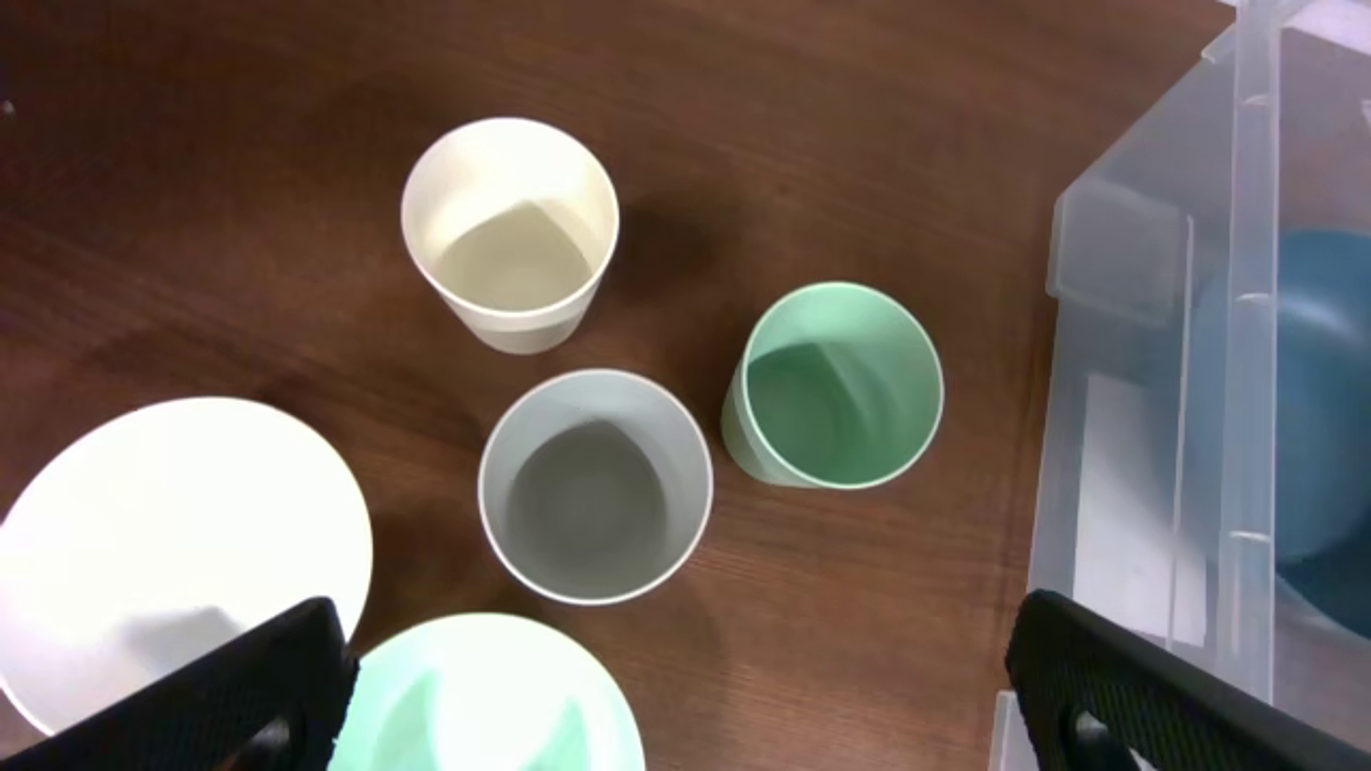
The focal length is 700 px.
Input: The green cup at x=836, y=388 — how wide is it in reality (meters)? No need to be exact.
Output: about 0.08 meters
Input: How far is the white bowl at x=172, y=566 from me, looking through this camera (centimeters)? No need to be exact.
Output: about 27 centimeters
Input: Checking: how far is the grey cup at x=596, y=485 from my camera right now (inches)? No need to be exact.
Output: about 12 inches
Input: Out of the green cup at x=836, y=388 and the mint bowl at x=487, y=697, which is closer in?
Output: the mint bowl
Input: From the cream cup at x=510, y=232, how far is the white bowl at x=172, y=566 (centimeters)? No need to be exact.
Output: about 19 centimeters
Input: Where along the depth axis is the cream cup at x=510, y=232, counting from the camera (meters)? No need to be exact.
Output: about 0.32 meters
